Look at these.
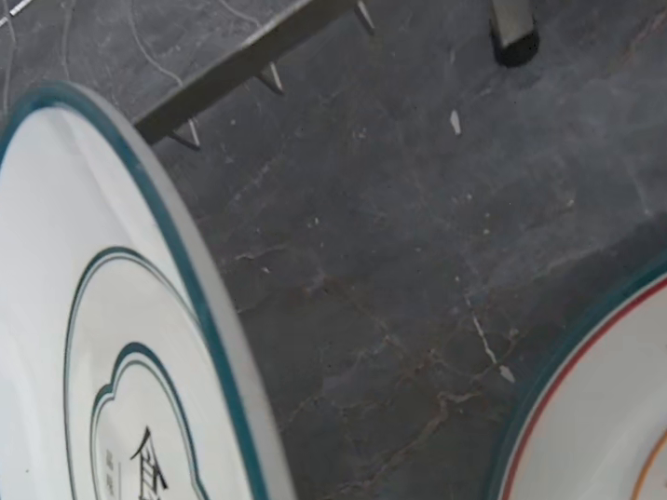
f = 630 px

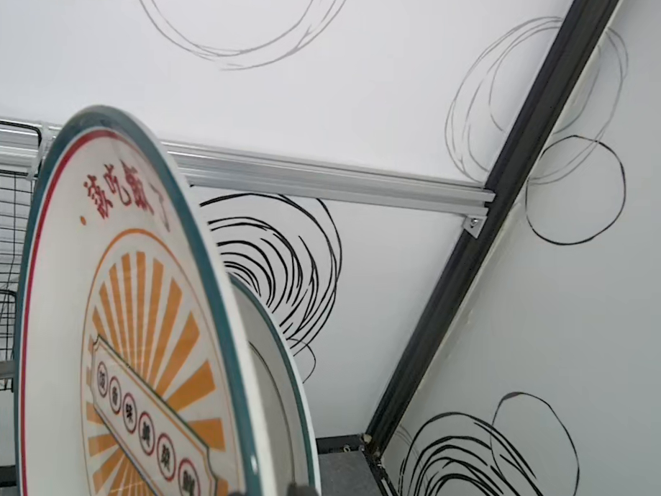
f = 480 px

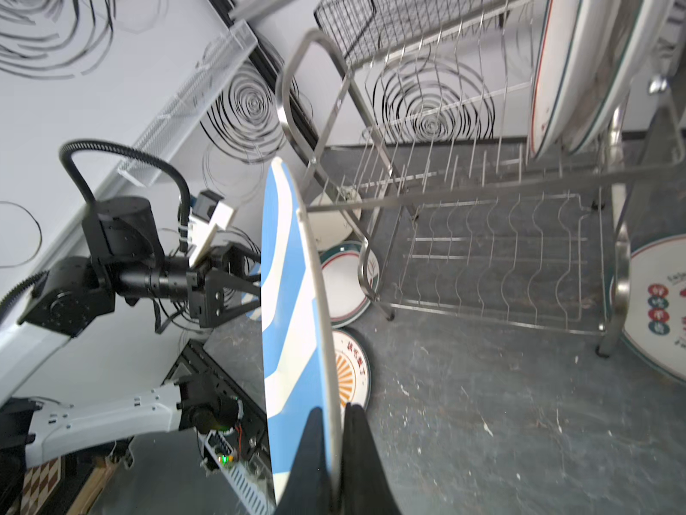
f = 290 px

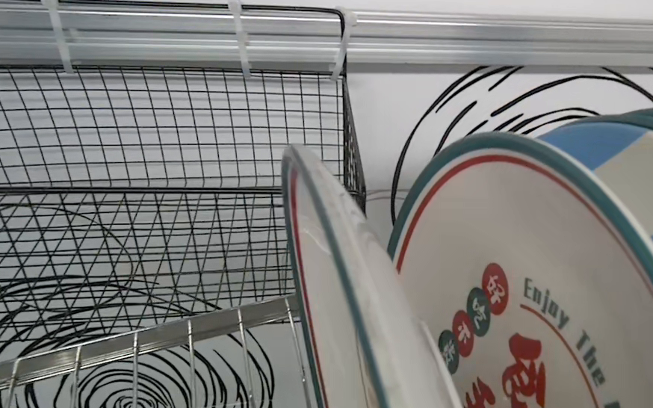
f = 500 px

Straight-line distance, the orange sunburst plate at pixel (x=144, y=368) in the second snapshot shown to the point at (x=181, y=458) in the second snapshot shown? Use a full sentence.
The 3D distance between the orange sunburst plate at pixel (x=144, y=368) in the second snapshot shown and the point at (x=181, y=458) in the second snapshot shown comes to 3.1 centimetres.
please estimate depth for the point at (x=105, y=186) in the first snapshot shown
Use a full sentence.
Measured from the camera, the point at (x=105, y=186) in the first snapshot shown is 13.7 centimetres away.
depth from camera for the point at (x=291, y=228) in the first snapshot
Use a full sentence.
The depth of the point at (x=291, y=228) in the first snapshot is 25.6 centimetres.
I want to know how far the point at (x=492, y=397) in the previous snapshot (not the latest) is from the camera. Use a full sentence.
The point at (x=492, y=397) in the previous snapshot (not the latest) has a depth from the camera of 42.9 centimetres.
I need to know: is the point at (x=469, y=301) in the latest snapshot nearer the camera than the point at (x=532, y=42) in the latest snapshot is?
Yes
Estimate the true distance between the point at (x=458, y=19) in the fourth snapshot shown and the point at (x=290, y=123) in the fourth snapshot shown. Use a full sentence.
The real-world distance between the point at (x=458, y=19) in the fourth snapshot shown and the point at (x=290, y=123) in the fourth snapshot shown is approximately 15.2 centimetres.
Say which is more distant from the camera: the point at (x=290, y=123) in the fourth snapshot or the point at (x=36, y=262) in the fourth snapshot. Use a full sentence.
Checking the point at (x=290, y=123) in the fourth snapshot against the point at (x=36, y=262) in the fourth snapshot, the farther from the camera turns out to be the point at (x=36, y=262) in the fourth snapshot.
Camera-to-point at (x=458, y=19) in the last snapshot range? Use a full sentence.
The estimated depth of the point at (x=458, y=19) in the last snapshot from the camera is 38.2 centimetres.
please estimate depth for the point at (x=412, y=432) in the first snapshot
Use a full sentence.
The distance from the camera to the point at (x=412, y=432) in the first snapshot is 21.6 centimetres.
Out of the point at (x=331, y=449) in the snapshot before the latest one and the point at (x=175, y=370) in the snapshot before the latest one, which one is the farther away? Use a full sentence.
When the point at (x=331, y=449) in the snapshot before the latest one and the point at (x=175, y=370) in the snapshot before the latest one are compared by camera distance, the farther is the point at (x=175, y=370) in the snapshot before the latest one.
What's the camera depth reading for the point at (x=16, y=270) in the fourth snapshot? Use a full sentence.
The point at (x=16, y=270) in the fourth snapshot is at a depth of 53.7 centimetres.
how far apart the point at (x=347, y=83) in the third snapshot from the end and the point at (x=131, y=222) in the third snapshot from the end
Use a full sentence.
A straight line from the point at (x=347, y=83) in the third snapshot from the end to the point at (x=131, y=222) in the third snapshot from the end would be 38.7 centimetres long.
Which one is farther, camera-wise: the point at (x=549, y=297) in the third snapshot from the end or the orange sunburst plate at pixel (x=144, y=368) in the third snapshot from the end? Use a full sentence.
Comparing how far the point at (x=549, y=297) in the third snapshot from the end and the orange sunburst plate at pixel (x=144, y=368) in the third snapshot from the end are from the camera, the farther is the point at (x=549, y=297) in the third snapshot from the end.
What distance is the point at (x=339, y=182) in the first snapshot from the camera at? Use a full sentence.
The depth of the point at (x=339, y=182) in the first snapshot is 25.4 centimetres.
